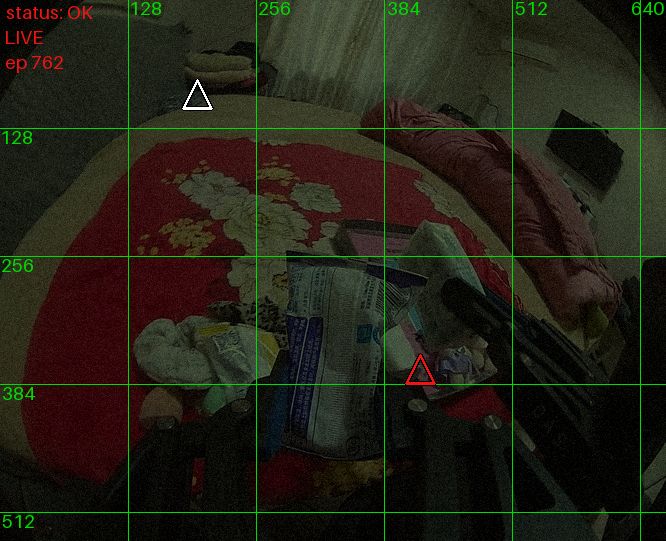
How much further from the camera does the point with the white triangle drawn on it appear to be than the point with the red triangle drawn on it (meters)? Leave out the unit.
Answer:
0.782
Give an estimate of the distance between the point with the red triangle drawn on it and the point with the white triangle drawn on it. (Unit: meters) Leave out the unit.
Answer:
1.682
